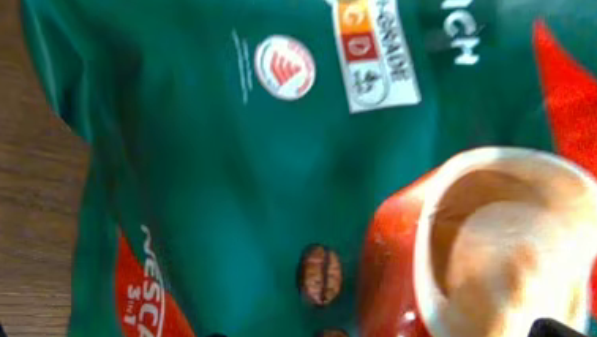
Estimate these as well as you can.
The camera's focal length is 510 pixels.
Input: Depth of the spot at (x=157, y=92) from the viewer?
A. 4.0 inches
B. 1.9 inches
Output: A. 4.0 inches
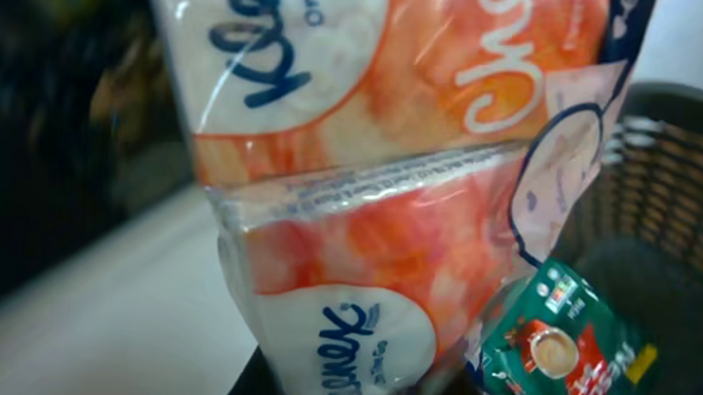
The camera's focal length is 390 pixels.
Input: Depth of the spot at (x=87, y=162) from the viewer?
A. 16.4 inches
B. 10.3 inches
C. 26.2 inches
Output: A. 16.4 inches
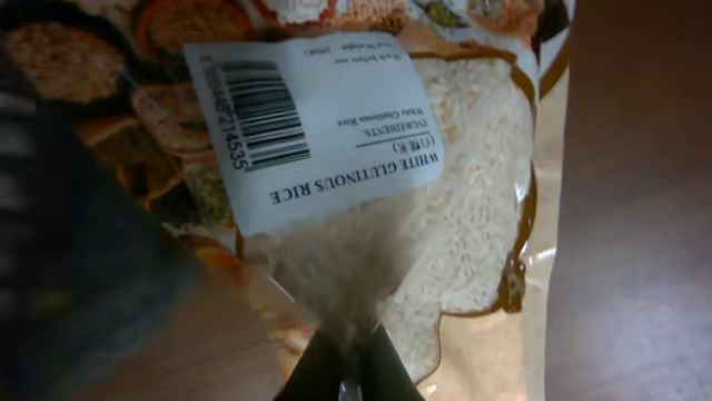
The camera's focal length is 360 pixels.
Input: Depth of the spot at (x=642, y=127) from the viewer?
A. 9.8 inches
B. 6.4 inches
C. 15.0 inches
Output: A. 9.8 inches
